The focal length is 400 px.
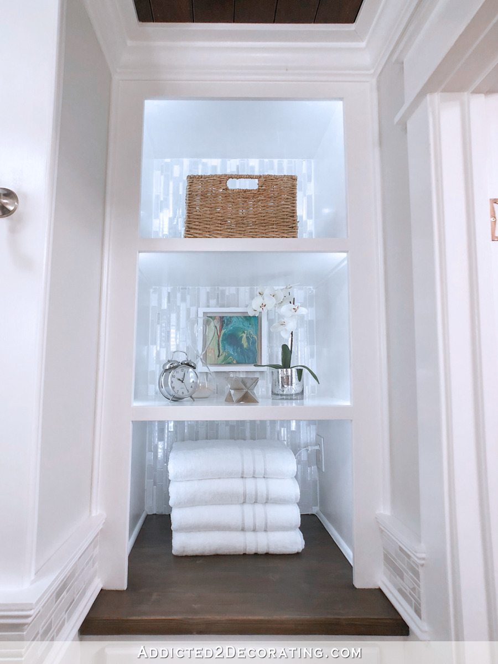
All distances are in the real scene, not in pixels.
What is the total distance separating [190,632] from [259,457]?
1.41 ft

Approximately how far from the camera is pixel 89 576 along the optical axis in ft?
2.81

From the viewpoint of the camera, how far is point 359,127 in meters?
1.05

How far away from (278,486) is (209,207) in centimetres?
78

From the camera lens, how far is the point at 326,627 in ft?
2.65

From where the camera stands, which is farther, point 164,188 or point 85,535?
point 164,188

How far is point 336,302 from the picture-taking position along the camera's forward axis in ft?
3.74

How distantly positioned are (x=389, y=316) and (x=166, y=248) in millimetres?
581

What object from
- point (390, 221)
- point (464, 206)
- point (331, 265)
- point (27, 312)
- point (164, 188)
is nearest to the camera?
point (27, 312)

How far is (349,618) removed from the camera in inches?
31.9

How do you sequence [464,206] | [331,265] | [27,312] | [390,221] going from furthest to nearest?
[331,265]
[390,221]
[464,206]
[27,312]

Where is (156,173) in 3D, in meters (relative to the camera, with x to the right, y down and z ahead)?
(-0.33, -0.56, 1.40)

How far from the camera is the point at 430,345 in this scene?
77 centimetres

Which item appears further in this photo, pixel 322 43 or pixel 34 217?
pixel 322 43

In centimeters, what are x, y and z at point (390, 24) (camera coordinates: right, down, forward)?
(33, -71, 92)

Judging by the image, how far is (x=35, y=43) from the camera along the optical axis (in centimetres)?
69

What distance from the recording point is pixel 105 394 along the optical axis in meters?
0.96

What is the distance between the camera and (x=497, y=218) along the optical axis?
2.46 ft

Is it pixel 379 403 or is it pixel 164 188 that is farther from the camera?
pixel 164 188

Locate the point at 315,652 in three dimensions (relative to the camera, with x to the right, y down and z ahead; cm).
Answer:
(14, 66, 82)

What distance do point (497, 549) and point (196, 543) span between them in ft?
2.34

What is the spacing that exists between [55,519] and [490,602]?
78 centimetres

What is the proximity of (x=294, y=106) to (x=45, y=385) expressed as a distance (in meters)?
0.98
